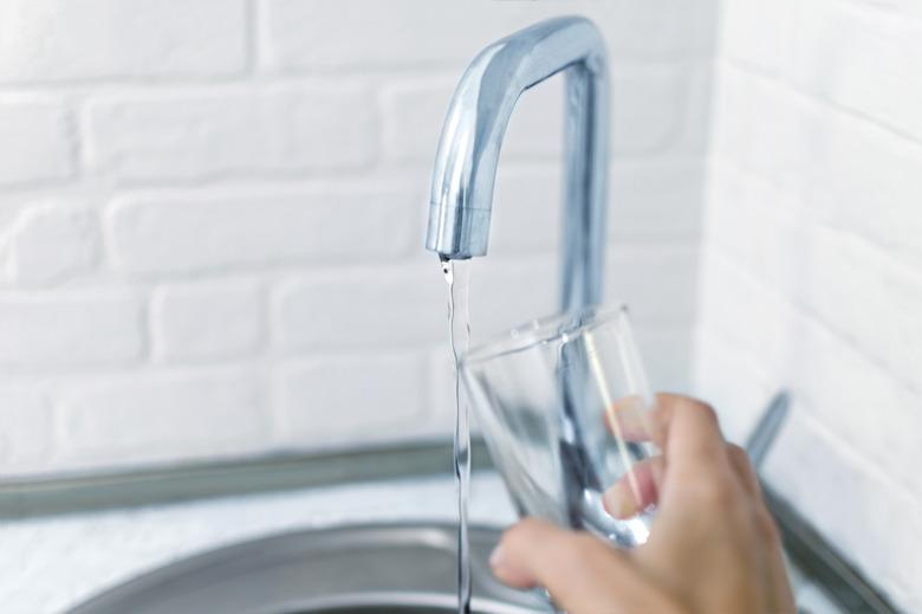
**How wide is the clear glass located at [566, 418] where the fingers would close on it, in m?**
0.08

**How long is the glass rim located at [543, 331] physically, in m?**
0.08

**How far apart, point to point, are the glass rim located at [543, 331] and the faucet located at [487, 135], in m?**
0.11

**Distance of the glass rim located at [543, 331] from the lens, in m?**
0.89

